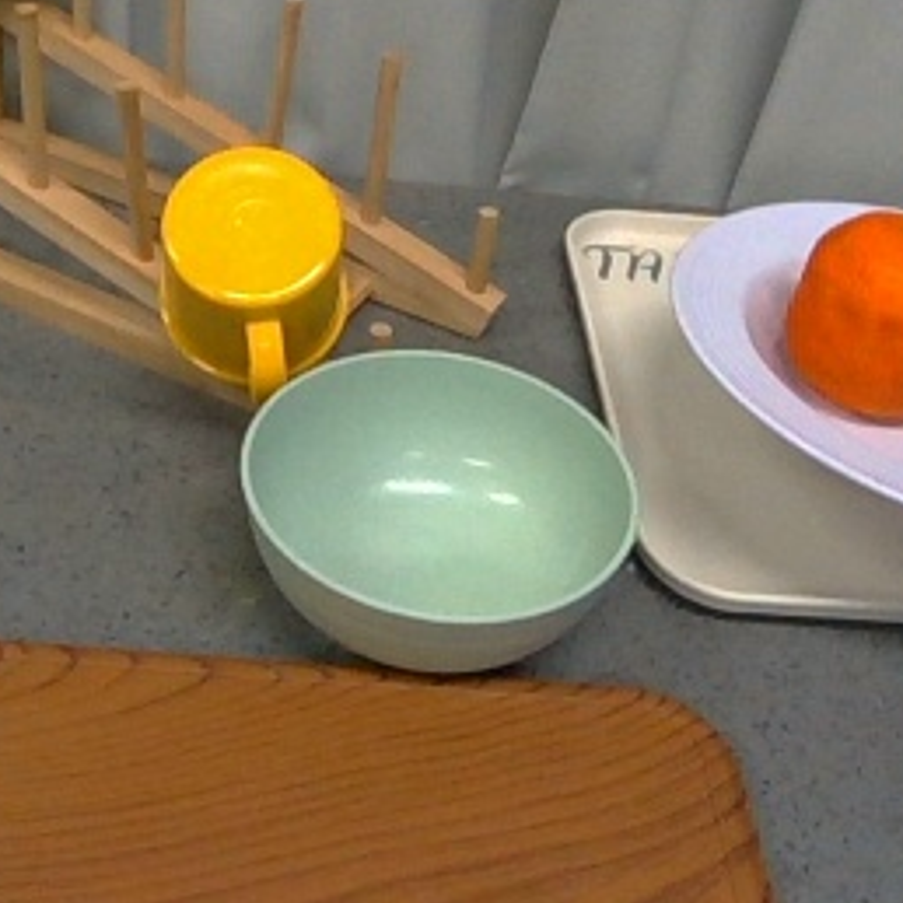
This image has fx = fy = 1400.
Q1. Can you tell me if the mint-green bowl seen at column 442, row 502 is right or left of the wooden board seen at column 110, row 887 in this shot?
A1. Right

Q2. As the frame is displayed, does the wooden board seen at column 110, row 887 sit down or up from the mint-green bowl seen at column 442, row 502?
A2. Down

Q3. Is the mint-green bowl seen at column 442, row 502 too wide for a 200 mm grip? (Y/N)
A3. N

